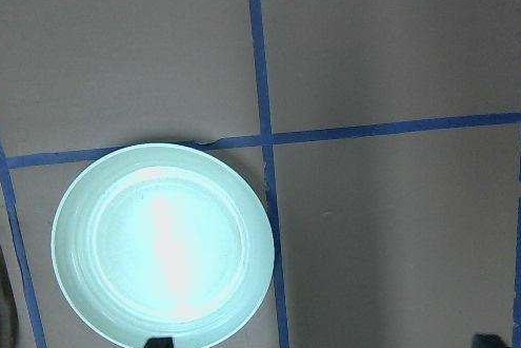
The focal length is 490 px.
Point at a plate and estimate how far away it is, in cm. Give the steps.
Position in the image: (162, 239)
Endpoints: (52, 240), (272, 256)
Apparent span = sqrt((272 - 52)^2 + (256 - 240)^2) = 221 px
True span ≈ 19.7 cm
Distance = focal length * true span / apparent span = 490 * 19.7 / 221 = 43.7 cm
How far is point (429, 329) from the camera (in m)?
0.500
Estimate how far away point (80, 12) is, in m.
0.411
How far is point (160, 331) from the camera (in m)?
0.474
